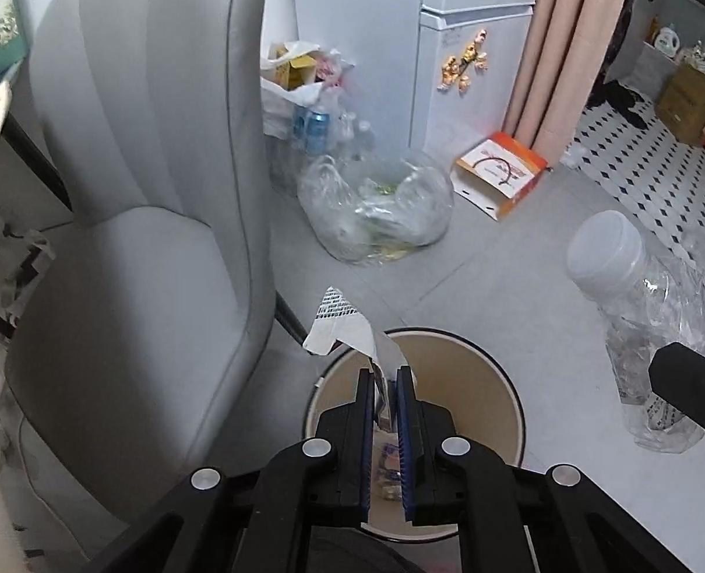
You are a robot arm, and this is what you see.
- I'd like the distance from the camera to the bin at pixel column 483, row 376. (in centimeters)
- 39.8 cm
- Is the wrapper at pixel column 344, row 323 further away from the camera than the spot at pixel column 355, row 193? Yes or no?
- no
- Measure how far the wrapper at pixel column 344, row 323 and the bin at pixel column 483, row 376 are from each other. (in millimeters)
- 313 mm
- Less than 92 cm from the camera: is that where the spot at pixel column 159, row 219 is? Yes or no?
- yes
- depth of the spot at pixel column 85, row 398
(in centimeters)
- 35.4 cm
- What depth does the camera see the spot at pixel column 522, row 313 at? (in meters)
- 0.862 m
